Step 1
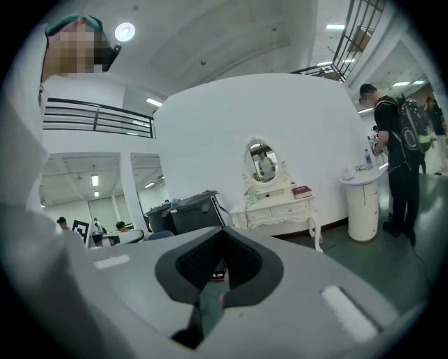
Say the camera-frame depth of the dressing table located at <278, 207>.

Around 1.02 m

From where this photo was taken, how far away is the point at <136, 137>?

Around 2.10 m

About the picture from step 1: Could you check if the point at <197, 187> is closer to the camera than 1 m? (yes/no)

No

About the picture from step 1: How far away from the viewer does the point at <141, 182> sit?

Around 5.31 m

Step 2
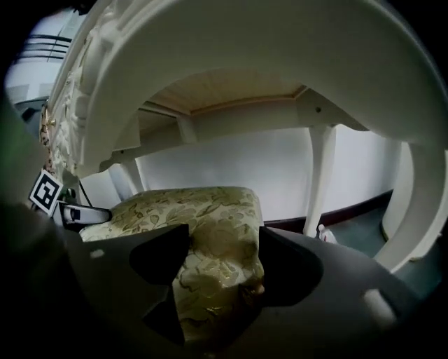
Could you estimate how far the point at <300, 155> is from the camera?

Around 0.38 m

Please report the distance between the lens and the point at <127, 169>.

Around 0.46 m

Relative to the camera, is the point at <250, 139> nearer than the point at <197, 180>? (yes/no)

Yes

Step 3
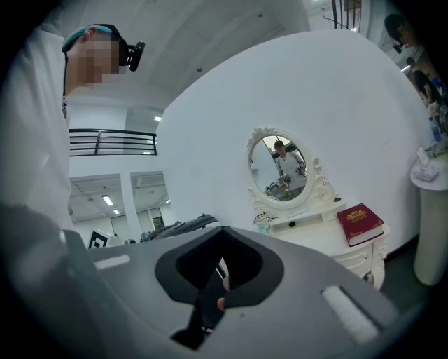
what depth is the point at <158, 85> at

Around 3.18 m

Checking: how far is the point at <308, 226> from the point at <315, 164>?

Around 0.44 m

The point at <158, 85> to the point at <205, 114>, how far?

Around 4.24 m

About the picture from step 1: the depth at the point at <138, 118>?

Around 2.45 m

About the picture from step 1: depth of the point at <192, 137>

Around 1.95 m

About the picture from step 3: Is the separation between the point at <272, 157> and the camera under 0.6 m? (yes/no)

No

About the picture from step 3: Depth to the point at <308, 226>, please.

Around 0.58 m

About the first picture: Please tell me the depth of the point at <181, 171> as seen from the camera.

Around 2.16 m

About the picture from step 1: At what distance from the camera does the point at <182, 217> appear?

Around 1.17 m

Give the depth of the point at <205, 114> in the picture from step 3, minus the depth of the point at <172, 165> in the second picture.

0.78 m

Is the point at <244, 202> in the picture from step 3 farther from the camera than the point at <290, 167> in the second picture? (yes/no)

Yes

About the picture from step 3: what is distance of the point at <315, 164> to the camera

Around 0.61 m

